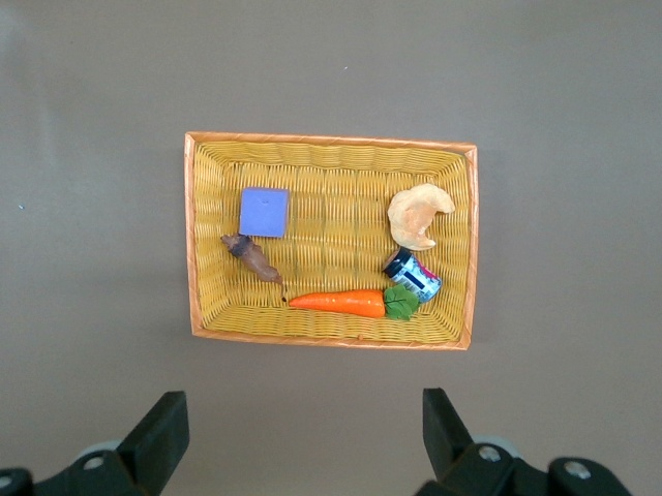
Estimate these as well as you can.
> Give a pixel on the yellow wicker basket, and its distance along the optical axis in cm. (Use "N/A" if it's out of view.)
(331, 154), 55 cm
